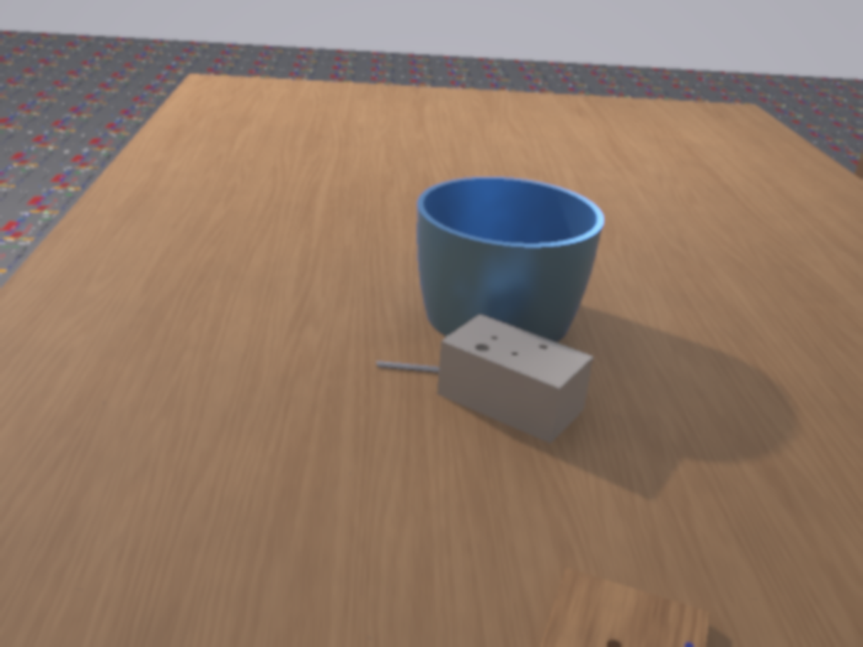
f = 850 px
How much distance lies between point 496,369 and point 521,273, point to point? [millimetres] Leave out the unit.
94
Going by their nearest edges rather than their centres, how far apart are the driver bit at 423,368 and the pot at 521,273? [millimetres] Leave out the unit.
42
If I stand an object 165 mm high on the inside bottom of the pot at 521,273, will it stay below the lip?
no
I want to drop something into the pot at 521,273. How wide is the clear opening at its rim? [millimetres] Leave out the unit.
150
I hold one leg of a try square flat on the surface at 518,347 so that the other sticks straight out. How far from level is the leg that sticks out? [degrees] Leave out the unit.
90
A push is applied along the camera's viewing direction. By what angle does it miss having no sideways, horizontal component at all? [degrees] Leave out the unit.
61
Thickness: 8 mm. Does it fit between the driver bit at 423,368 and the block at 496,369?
no
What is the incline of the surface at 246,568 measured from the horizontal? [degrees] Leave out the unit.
0
